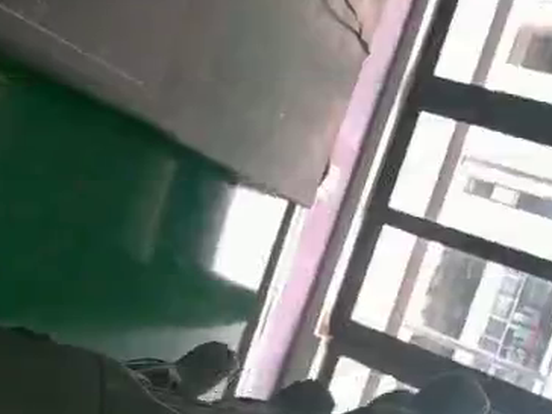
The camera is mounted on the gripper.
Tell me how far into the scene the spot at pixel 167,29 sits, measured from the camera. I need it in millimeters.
The depth is 402 millimeters.
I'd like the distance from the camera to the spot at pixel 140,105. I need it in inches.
I'd estimate 16.1 inches.
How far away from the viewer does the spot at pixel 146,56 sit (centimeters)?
Around 39.4 centimeters.
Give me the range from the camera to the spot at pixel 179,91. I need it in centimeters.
Around 44.0 centimeters.
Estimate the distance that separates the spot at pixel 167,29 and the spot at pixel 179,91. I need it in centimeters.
That's roughly 4.9 centimeters.
